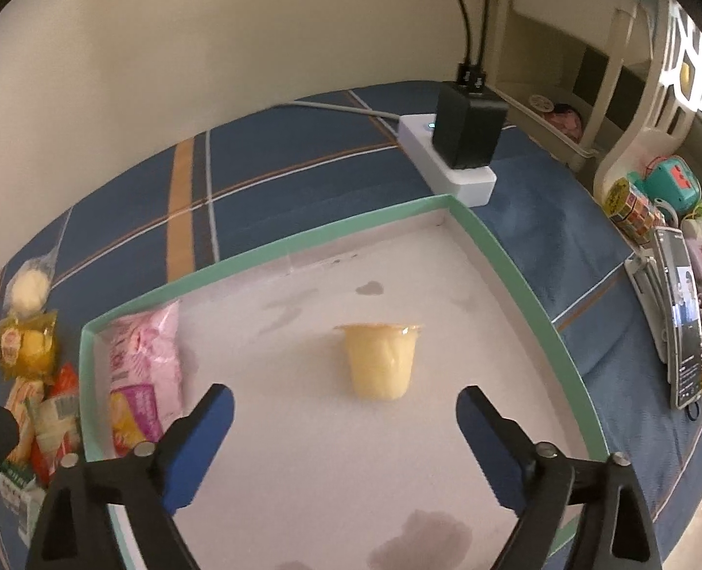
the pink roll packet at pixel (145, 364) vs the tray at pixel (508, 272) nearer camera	pink roll packet
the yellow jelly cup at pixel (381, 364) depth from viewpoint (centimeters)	14
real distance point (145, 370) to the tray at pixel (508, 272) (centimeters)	22
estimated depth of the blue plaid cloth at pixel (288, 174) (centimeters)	26
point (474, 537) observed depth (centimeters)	11
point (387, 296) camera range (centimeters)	19
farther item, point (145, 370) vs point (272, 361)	point (272, 361)
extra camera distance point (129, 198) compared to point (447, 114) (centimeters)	8
